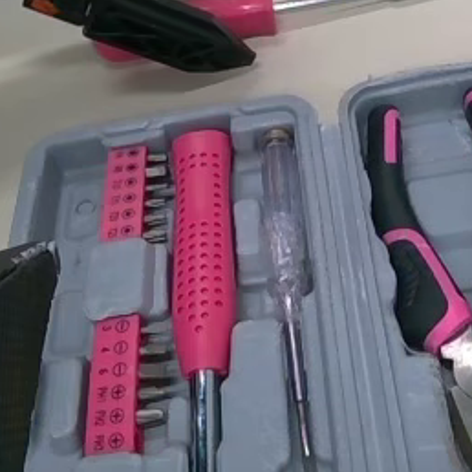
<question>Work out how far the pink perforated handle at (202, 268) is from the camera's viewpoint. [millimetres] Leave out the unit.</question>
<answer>247</answer>
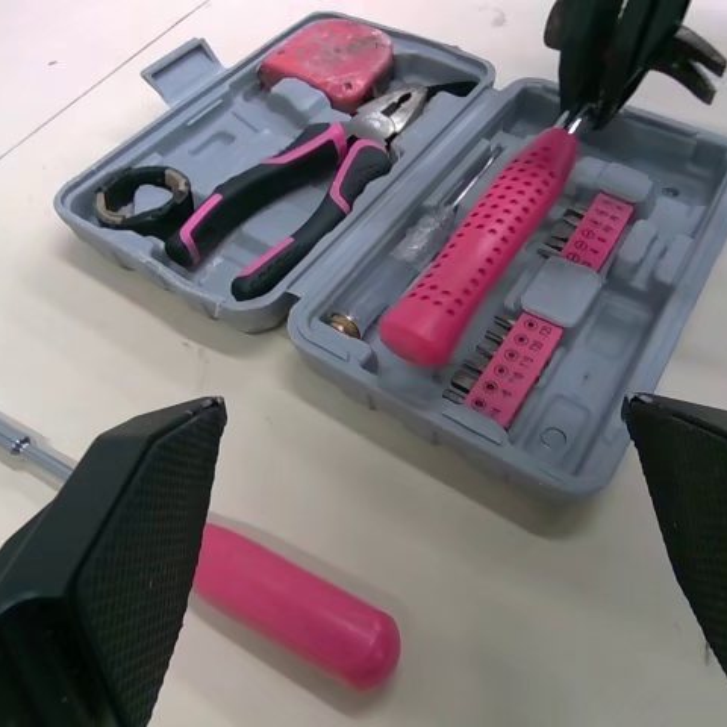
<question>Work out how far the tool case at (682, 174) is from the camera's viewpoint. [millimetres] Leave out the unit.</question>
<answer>276</answer>
